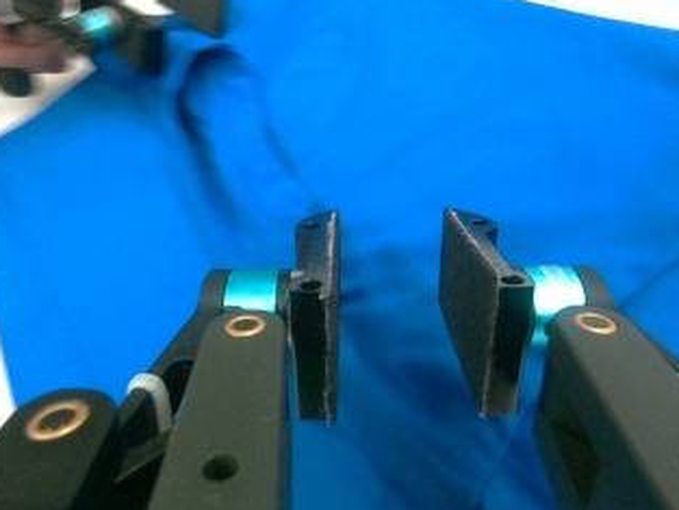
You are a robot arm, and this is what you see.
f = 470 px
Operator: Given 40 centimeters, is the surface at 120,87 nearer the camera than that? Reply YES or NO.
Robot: YES
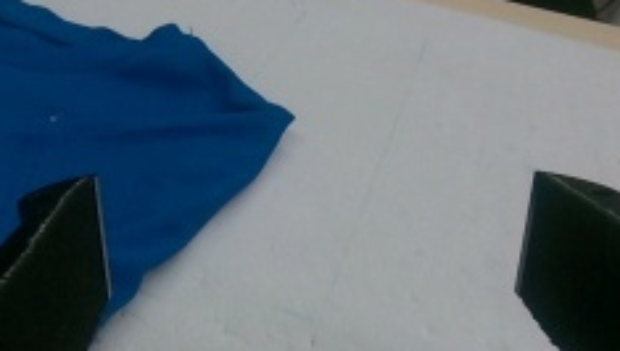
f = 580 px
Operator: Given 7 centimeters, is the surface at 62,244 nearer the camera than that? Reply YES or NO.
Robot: NO
